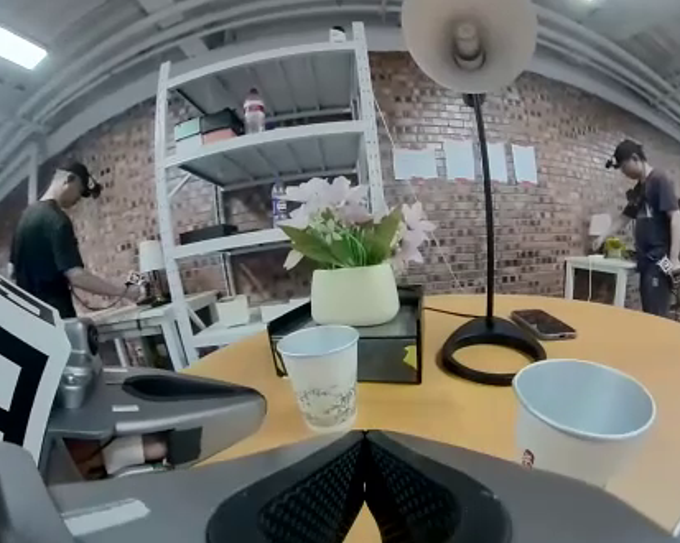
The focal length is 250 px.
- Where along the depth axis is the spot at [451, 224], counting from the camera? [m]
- About 1.57 m.
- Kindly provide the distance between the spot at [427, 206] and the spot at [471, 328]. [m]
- About 1.36 m.
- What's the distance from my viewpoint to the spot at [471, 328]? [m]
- About 0.36 m.
